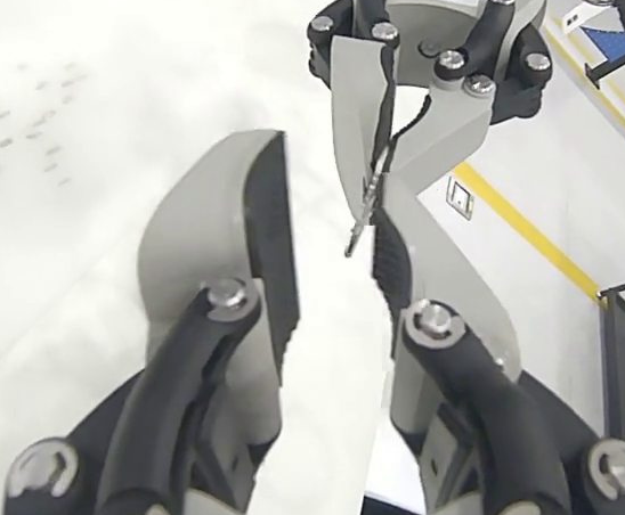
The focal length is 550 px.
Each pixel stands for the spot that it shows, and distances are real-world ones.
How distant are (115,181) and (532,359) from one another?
1788 millimetres

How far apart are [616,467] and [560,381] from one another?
205.5 centimetres

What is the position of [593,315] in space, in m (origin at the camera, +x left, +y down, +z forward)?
(-1.168, 0.243, 2.234)

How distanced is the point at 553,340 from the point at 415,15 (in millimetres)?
2003

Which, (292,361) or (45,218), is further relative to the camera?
(292,361)

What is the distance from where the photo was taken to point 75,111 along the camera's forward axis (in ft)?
1.026

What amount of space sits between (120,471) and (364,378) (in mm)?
344

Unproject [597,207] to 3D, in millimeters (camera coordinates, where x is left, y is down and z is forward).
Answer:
(-1416, -240, 2619)

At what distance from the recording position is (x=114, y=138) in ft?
1.062

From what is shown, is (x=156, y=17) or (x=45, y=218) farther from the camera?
(x=156, y=17)

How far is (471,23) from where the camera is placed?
18.8 centimetres

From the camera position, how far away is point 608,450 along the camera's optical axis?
0.079 meters

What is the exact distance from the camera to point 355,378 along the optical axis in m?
0.397

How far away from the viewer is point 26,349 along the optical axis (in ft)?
0.873

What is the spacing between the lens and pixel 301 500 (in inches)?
13.35

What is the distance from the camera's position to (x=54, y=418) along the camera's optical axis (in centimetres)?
26.6
